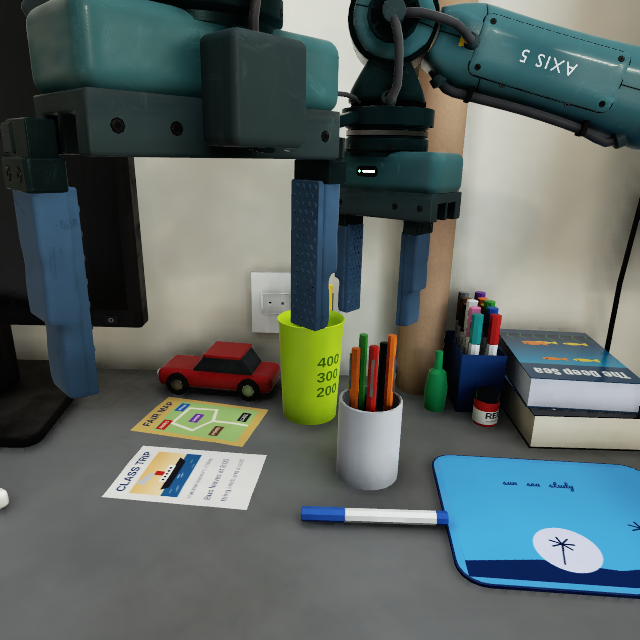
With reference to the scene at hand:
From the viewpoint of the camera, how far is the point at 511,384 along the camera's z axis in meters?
0.721

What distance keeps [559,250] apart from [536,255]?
0.034 meters

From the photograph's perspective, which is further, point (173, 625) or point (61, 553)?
point (61, 553)

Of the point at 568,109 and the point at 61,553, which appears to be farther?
the point at 61,553

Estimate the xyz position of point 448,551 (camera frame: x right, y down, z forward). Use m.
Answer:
(0.116, 0.208, 0.478)

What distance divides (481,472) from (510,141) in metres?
0.456

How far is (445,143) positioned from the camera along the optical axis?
680 millimetres

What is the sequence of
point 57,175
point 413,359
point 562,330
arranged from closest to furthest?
1. point 57,175
2. point 413,359
3. point 562,330

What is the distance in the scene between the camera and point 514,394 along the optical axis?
0.711 meters

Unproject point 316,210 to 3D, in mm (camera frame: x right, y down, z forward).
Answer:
(-2, -53, 255)

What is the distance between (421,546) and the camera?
48.3 centimetres

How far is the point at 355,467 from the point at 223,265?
0.389 m

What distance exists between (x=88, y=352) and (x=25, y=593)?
13.52 inches

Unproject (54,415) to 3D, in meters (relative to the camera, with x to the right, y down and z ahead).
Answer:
(-0.335, 0.120, 0.670)

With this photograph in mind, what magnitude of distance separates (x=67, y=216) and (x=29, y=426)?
0.559 m

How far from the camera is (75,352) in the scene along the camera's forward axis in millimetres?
188

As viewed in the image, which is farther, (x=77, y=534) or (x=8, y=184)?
(x=77, y=534)

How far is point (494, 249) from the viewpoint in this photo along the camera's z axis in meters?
0.791

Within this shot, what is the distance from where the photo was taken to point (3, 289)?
1.994 feet

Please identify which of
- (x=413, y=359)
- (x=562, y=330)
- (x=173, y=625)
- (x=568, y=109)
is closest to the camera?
(x=568, y=109)

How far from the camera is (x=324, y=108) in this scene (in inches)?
8.92

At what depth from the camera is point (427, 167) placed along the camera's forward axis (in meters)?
0.365

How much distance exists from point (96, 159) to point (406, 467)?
476 mm
